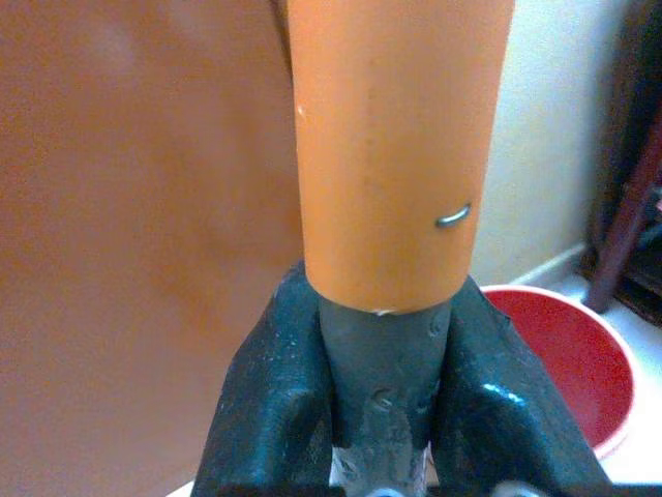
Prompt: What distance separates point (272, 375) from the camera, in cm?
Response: approximately 6.1 cm

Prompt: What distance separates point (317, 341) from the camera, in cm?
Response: approximately 6.7 cm

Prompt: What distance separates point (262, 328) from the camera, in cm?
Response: approximately 6.9 cm

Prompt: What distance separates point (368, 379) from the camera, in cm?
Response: approximately 6.3 cm

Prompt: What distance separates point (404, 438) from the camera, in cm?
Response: approximately 7.1 cm

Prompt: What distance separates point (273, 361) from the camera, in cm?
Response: approximately 6.2 cm

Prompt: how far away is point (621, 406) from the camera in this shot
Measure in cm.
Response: approximately 54.2 cm

